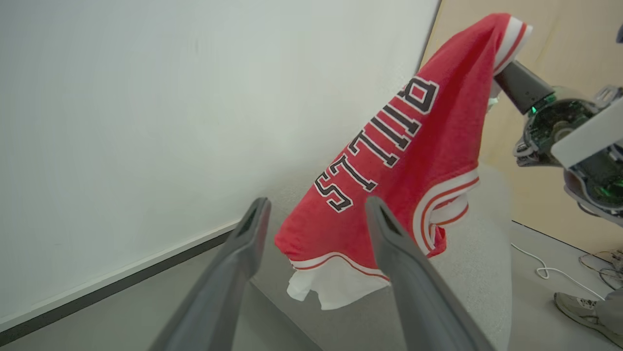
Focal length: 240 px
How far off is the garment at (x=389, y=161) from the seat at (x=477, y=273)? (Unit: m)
Approx. 0.365 meters.

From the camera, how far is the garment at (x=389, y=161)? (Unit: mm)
Approx. 208 millimeters.

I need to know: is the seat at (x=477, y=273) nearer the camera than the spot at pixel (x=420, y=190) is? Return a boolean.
False

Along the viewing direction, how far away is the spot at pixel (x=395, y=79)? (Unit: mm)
Approx. 1370 millimeters.

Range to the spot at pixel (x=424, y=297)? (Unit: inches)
Approx. 2.5 inches.

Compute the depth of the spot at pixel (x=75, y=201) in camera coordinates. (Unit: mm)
Approx. 457 millimeters.

